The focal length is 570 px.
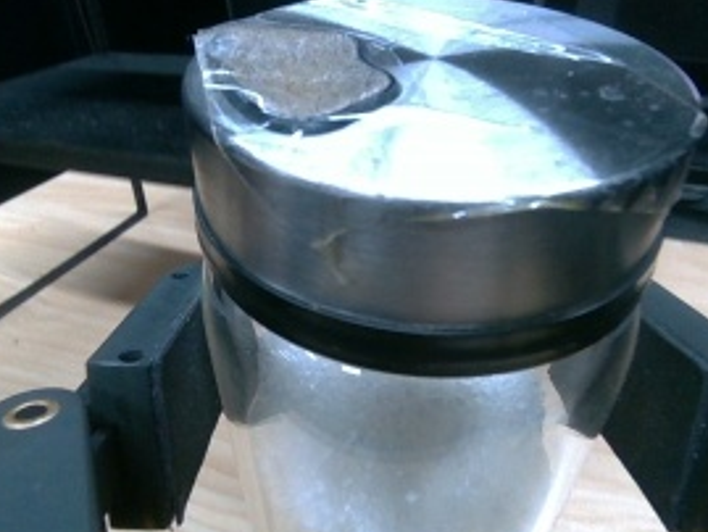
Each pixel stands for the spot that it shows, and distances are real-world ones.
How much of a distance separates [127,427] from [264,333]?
0.077ft

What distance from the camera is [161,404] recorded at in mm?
71

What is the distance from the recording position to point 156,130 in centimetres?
29.1

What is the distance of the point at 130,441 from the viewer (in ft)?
0.234

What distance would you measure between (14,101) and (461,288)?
1.206ft

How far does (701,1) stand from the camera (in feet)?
3.276

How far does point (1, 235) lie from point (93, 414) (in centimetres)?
50.0

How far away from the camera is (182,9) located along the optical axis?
5.024 ft

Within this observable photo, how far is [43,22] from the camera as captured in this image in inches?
53.74

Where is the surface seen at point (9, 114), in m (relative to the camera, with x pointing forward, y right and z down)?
(0.315, -0.192, -0.084)

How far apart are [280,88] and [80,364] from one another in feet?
1.108

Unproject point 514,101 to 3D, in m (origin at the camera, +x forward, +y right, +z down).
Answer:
(0.061, 0.017, -0.018)

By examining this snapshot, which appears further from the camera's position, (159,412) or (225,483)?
(225,483)

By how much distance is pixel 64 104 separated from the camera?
1.073ft

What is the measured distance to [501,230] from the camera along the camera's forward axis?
0.050 m

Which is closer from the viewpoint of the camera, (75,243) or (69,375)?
(69,375)

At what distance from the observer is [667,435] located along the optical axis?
7.6 cm

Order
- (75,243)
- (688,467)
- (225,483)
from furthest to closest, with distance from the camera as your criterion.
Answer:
(75,243)
(225,483)
(688,467)

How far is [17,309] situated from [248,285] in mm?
406

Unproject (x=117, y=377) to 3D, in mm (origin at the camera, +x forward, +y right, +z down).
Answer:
(69, -28, 13)

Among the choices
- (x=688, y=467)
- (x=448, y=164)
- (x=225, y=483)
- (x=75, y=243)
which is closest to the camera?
(x=448, y=164)

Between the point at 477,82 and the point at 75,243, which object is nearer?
the point at 477,82
